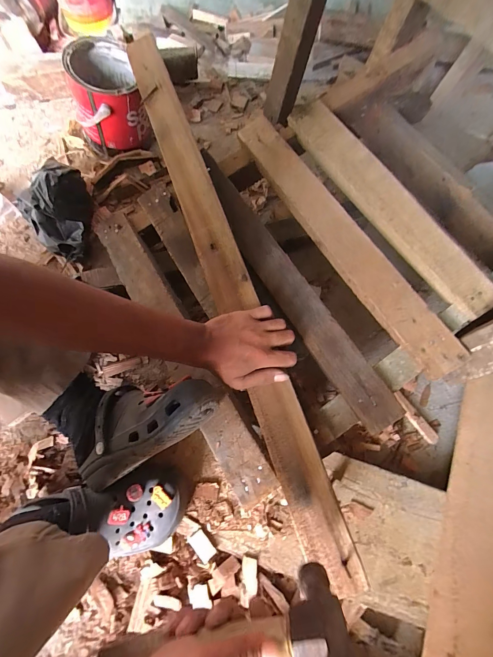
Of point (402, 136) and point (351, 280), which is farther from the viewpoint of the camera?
point (402, 136)

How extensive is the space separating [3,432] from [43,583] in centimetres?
37.7

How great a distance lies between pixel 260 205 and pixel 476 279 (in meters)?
0.452

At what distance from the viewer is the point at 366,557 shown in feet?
1.453

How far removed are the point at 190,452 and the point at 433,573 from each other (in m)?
0.406

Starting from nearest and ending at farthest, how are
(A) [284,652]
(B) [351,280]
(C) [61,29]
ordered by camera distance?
(A) [284,652], (B) [351,280], (C) [61,29]

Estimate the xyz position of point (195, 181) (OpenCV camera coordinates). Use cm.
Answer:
(-8.3, -23.7, 47.5)

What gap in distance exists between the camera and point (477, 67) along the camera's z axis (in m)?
0.663

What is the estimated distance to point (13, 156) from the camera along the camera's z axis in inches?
28.27

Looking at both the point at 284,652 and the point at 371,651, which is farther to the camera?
the point at 371,651

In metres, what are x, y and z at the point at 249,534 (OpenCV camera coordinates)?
(0.004, 0.314, 0.449)

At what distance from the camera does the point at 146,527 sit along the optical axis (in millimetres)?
415

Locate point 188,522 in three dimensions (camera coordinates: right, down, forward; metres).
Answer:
(-0.089, 0.297, 0.450)

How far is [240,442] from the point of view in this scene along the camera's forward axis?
0.422 m

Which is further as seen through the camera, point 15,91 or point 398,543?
point 15,91

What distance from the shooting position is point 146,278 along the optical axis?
1.655ft

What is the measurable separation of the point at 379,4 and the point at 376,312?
1.021 metres

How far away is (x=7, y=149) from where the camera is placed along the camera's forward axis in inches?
28.43

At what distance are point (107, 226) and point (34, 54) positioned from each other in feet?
2.037

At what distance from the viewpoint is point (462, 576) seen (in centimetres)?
43.1

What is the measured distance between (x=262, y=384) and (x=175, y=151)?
1.327 ft

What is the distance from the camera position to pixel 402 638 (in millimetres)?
443

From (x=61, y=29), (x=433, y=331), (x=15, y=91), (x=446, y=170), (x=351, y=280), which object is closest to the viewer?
(x=433, y=331)
